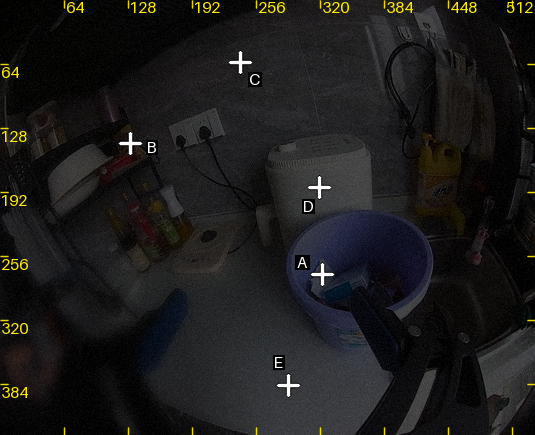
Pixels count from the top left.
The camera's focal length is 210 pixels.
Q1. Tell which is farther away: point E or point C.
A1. Point C

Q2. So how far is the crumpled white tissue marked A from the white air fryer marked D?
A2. 14.6 cm

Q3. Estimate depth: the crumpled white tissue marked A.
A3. 33.5 cm

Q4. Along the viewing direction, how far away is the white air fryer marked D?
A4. 32.9 cm

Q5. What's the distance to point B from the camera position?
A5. 55.4 cm

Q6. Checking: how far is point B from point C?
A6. 45.4 cm

